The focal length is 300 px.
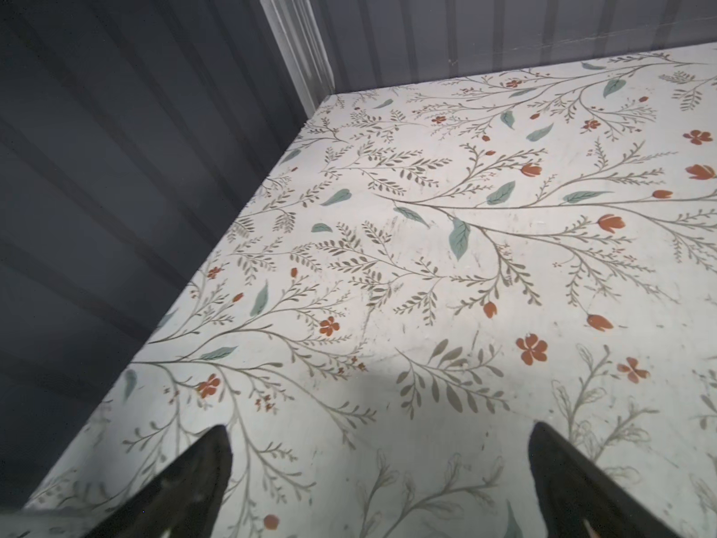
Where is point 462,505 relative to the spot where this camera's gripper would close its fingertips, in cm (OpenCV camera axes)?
(4.2, 5.0, 4.0)

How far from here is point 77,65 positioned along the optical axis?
0.249 metres

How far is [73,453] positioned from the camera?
220 millimetres

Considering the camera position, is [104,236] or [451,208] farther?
[104,236]

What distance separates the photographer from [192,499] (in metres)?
0.079

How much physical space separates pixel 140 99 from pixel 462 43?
1.220ft

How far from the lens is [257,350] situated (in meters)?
0.222

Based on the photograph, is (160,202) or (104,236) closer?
(104,236)

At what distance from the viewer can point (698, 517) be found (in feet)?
0.353

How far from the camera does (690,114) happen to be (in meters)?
0.224

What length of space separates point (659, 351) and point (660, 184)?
12.4 cm

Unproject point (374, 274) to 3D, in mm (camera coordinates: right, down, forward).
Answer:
(13, 4, 230)

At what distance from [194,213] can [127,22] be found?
15.9 cm

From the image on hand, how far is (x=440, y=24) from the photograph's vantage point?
1.253 ft

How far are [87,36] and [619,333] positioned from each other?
418 mm

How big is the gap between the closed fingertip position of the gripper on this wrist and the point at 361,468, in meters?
0.077

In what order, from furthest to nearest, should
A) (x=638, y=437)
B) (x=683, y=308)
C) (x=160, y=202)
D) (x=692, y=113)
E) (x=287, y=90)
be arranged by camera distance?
1. (x=287, y=90)
2. (x=160, y=202)
3. (x=692, y=113)
4. (x=683, y=308)
5. (x=638, y=437)

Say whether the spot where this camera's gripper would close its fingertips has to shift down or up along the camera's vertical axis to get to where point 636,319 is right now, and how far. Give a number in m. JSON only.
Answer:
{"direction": "up", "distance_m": 0.025}

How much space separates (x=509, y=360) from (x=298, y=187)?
26.1 cm

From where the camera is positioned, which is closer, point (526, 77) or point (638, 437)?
point (638, 437)

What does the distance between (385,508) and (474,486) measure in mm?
43

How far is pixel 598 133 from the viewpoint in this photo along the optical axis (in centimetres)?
24.3

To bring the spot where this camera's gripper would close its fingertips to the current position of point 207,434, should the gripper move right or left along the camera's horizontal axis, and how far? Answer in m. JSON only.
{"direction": "left", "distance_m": 0.049}

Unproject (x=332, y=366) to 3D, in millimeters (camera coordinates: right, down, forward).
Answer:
(-16, 58, 195)

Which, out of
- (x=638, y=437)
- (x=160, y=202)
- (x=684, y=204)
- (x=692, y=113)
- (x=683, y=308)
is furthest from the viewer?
(x=160, y=202)

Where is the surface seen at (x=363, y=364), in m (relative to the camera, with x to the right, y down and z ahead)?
(0.004, 0.056, 0.190)

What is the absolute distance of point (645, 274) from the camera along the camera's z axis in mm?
166
